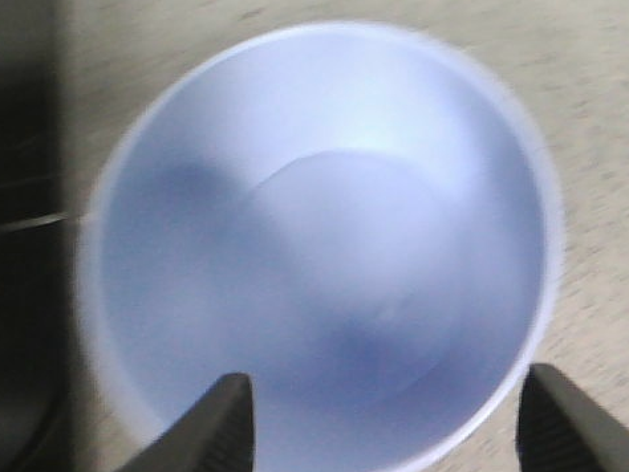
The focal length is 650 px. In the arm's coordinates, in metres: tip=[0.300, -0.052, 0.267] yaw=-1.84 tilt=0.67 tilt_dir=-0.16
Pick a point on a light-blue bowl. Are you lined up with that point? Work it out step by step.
Light-blue bowl: at (325, 219)
Spot straight below the gripper: (420, 427)
Error right in the picture ~ -0.039 m
Error up in the picture ~ 0.088 m
Picture right, in the arm's axes = (cos(yaw), sin(yaw)) = (cos(-1.84), sin(-1.84)) = (-0.266, -0.964)
Picture up, in the arm's axes = (-sin(yaw), cos(yaw)) = (0.964, -0.266)
Move = error right * picture right + error up * picture up = -0.039 * (-0.266, -0.964) + 0.088 * (0.964, -0.266) = (0.095, 0.014) m
Goal = tip + move = (0.300, -0.052) + (0.095, 0.014) = (0.395, -0.038) m
Distance to move = sqrt(0.095**2 + 0.014**2) = 0.096 m
Lined up (within 0.02 m)? 0.096 >= 0.02, so no
